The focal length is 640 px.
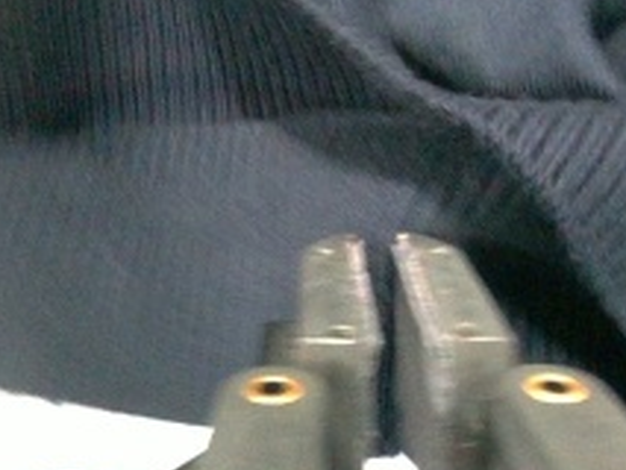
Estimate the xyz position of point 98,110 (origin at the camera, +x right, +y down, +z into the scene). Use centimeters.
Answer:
(-6.1, -3.5, 18.2)

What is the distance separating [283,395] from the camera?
73 mm

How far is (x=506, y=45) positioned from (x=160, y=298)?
0.109m

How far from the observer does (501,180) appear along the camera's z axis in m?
0.137

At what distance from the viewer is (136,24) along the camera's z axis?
0.178 meters

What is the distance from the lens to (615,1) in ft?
0.565

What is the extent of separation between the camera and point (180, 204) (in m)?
0.168

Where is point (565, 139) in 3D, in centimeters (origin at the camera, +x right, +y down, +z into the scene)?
(5.4, -2.0, 13.5)

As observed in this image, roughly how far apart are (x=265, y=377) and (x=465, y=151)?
0.086 metres

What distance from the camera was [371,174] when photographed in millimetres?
161

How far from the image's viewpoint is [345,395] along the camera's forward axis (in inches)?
3.22

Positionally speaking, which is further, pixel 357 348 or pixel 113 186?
pixel 113 186

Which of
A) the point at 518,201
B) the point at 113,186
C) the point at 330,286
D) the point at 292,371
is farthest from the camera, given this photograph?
the point at 113,186

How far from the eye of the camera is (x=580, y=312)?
0.424ft

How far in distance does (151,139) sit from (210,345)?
0.065 metres

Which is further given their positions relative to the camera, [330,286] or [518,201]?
[518,201]

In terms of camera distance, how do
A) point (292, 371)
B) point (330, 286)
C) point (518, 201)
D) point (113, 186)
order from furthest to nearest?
point (113, 186), point (518, 201), point (330, 286), point (292, 371)

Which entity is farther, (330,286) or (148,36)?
(148,36)

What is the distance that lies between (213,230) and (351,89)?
1.97 inches

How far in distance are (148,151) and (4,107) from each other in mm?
47

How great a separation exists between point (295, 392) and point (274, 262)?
0.264 feet

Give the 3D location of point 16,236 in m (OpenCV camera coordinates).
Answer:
(-0.080, 0.000, 0.173)

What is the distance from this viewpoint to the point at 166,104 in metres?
0.178
